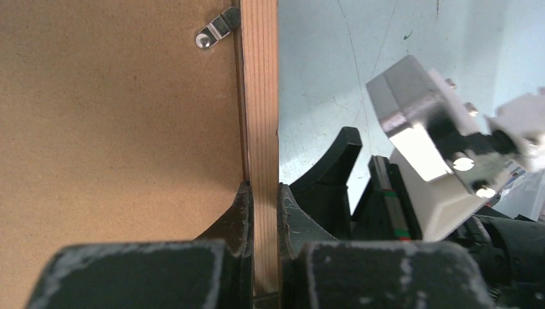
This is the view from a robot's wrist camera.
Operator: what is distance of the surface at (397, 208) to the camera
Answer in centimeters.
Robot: 13.6
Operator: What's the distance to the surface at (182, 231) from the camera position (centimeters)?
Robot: 19.5
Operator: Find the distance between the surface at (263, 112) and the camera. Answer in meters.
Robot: 0.116
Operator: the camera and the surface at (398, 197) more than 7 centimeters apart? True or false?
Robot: True
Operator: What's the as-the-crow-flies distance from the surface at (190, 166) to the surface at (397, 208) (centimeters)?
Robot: 12.6
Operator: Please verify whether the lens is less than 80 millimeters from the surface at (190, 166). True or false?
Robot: False
